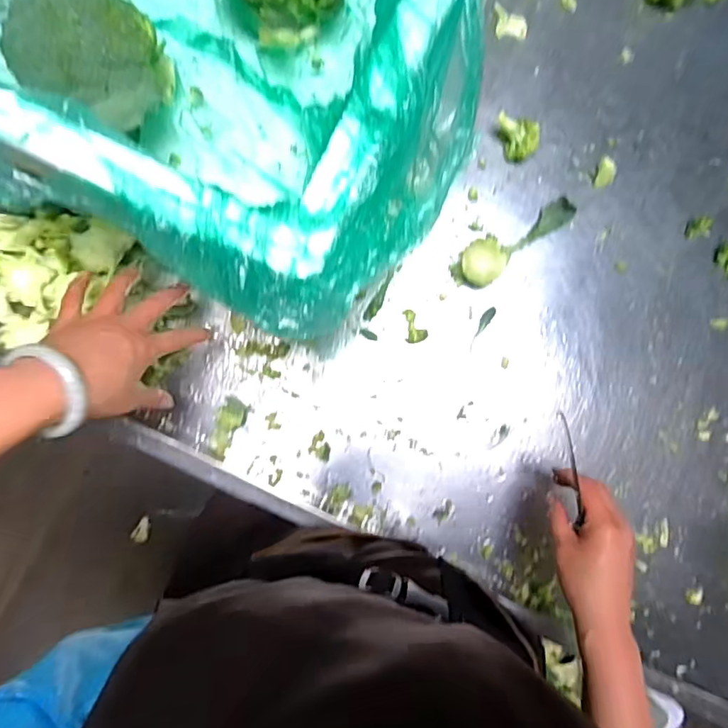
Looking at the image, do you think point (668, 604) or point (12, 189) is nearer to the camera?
point (12, 189)

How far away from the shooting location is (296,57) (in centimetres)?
56.6

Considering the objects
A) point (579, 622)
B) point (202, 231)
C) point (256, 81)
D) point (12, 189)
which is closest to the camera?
point (202, 231)

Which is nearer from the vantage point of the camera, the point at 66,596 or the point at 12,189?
the point at 12,189

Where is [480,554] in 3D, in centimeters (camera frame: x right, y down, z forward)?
(13.8, 21.7, 60.2)

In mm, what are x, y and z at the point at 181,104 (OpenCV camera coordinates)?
(-185, -272, 566)

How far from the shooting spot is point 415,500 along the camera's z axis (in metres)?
0.603

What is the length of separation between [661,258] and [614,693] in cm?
46.1

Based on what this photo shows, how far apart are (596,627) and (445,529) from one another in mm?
204

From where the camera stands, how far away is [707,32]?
0.578m

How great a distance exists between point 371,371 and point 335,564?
0.761ft

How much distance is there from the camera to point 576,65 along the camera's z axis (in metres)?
0.590

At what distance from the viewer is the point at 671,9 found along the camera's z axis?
57.5cm

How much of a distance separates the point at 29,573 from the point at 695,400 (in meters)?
1.401

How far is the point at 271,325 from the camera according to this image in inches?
15.34

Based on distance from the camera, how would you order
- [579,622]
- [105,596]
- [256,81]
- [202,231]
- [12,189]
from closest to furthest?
[202,231] < [12,189] < [579,622] < [256,81] < [105,596]

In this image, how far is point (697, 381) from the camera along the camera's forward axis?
1.942 feet

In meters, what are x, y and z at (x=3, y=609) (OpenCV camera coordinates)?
(-0.762, 0.526, 1.294)

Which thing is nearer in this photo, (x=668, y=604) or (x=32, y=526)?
(x=668, y=604)

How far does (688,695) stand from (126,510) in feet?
3.902

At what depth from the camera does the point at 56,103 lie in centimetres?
35.3

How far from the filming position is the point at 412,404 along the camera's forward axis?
0.600m

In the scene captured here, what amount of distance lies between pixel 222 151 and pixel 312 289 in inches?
11.67
